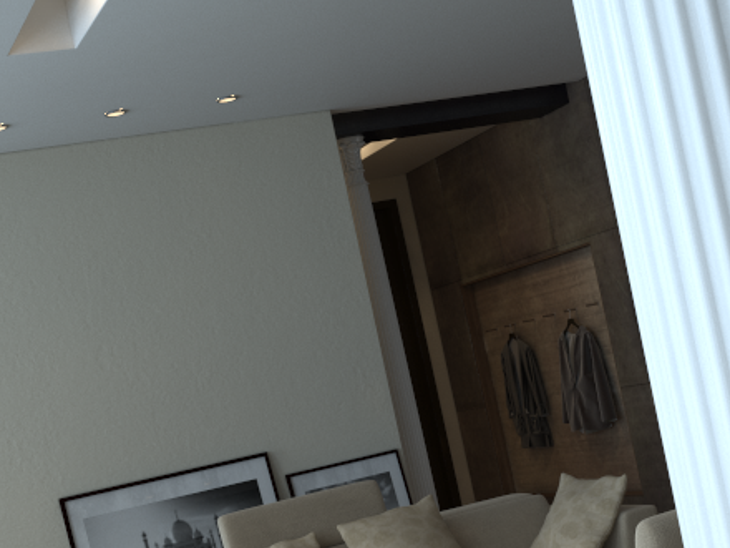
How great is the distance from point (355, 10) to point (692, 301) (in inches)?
223

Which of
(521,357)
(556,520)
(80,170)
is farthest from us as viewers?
(521,357)

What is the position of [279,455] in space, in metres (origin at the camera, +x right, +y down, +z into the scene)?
(-0.48, 1.02, 8.24)

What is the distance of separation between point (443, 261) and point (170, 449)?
164 inches

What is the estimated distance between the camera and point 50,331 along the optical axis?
7872 millimetres

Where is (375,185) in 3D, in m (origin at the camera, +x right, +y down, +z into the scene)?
(0.09, -0.71, 11.94)

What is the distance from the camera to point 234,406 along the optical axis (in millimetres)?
8185

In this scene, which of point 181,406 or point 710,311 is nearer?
point 710,311

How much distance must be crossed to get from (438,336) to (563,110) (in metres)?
2.82

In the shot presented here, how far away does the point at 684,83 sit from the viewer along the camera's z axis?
1.02m

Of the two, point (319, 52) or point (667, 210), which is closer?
point (667, 210)

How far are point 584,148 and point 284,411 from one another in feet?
9.01

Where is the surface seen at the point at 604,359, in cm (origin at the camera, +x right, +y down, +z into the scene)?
(162, 58, 991)

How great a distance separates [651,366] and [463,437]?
10.9m

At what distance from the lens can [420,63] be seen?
7.96 metres

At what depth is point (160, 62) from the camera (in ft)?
22.1

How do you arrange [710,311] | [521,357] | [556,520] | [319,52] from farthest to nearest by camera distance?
[521,357], [319,52], [556,520], [710,311]

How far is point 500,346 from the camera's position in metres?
11.3

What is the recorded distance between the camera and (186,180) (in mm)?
8284

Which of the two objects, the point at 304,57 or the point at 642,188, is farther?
the point at 304,57

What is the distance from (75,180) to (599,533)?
3.47 m

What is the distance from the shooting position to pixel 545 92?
9.57 meters

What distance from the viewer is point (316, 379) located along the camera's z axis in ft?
27.5
